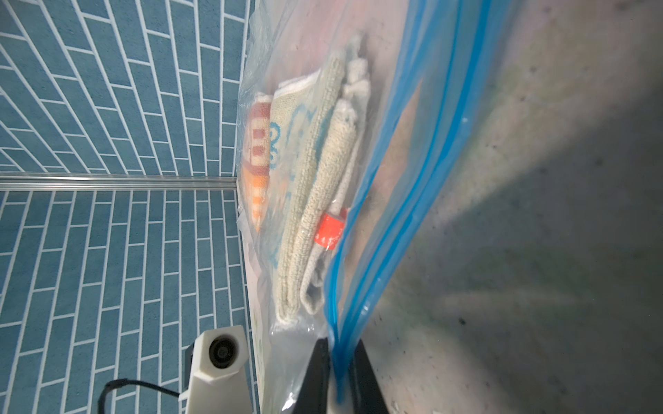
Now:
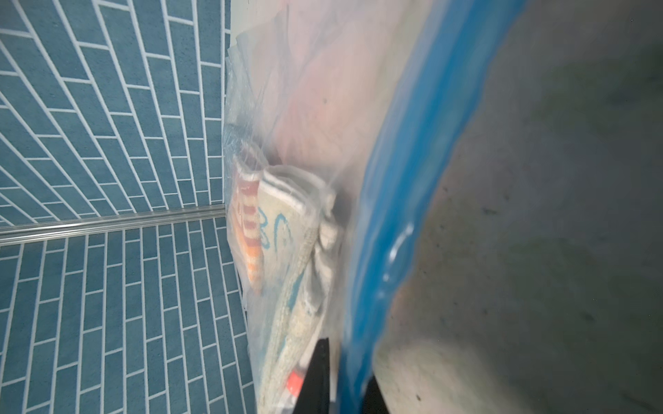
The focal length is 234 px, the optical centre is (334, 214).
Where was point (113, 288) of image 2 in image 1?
[116, 247]
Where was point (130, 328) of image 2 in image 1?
[129, 288]
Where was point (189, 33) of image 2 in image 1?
out of view
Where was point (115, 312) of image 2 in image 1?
[116, 269]
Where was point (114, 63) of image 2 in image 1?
[136, 4]
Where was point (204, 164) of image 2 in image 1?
[218, 130]
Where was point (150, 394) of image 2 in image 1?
[143, 356]
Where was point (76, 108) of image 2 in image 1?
[94, 49]
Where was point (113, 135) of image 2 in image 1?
[129, 85]
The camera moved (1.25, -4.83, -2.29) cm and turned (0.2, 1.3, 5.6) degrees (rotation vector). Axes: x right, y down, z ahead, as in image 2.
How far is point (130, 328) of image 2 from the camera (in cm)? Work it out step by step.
In image 1: (129, 288)
Lens distortion: small, but non-square pixels can throw off triangulation
Depth ~ 60.3 cm
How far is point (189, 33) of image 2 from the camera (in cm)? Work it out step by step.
In image 1: out of view, so can't triangulate
Depth ~ 40.8 cm
